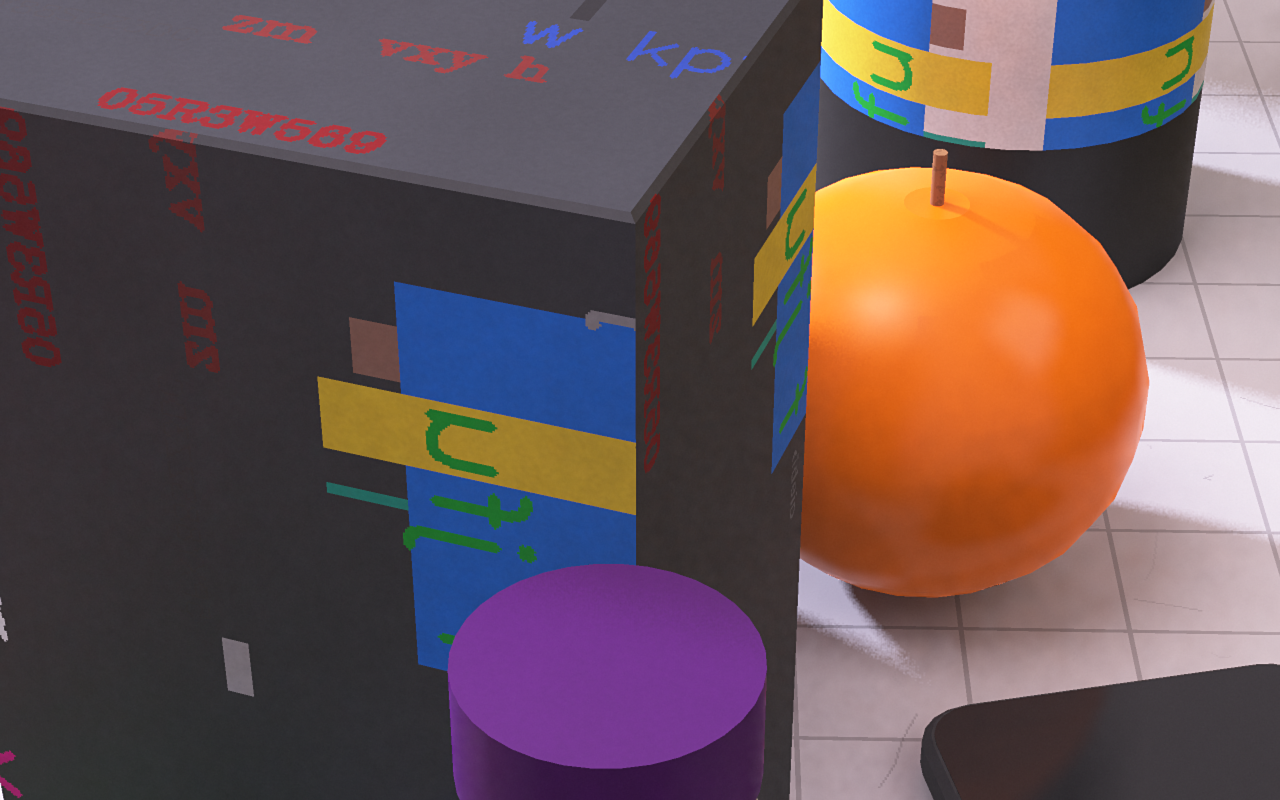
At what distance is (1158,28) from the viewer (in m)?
0.537

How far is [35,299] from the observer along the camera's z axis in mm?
294

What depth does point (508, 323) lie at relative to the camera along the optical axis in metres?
0.271

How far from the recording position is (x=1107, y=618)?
476mm

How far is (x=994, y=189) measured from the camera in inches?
18.13

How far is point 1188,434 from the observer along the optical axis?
20.69 inches

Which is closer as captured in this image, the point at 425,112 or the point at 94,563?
the point at 425,112

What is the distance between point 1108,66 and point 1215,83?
13.3 cm

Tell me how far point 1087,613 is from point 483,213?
0.242m

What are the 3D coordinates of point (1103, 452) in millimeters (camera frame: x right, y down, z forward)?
(81, 9, 448)

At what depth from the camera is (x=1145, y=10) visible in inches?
20.94

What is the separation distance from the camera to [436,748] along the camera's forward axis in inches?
12.20

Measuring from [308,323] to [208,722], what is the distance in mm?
66

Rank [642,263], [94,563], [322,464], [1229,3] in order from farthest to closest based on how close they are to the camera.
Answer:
[1229,3] → [94,563] → [322,464] → [642,263]

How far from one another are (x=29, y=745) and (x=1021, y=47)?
27.8cm

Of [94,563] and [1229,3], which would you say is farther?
[1229,3]

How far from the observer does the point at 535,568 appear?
0.289 metres

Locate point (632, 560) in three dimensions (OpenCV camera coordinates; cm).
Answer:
(-0.1, 1.8, 28.3)

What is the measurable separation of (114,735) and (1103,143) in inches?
11.44

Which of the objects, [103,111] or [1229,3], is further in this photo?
[1229,3]

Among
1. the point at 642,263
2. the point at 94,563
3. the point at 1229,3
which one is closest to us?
the point at 642,263

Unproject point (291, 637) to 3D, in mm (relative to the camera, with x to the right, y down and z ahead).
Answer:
(-42, 29, 308)
